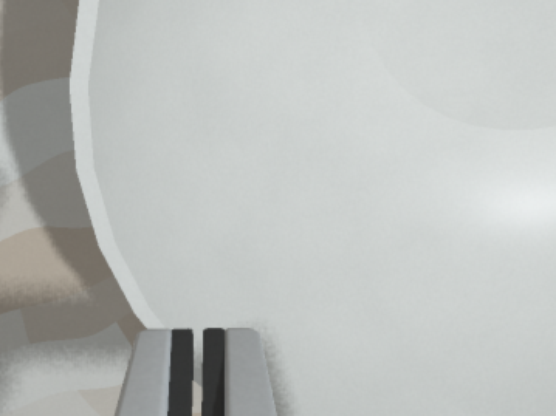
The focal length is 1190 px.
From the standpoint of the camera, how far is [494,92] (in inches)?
10.60

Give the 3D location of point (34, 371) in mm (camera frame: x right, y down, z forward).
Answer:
(-64, 43, 314)

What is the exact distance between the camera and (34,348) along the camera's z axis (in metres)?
0.309

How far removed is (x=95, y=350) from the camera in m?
0.311

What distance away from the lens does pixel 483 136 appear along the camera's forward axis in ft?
0.903

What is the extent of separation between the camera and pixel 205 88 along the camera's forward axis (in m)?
0.238

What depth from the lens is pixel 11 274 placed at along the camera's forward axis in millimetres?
295

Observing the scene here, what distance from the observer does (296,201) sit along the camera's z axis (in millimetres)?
261

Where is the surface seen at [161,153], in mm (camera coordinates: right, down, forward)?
(-22, -10, 229)

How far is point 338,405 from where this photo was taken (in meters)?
0.253

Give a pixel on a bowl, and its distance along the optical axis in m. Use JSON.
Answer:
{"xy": [513, 129], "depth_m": 0.275}
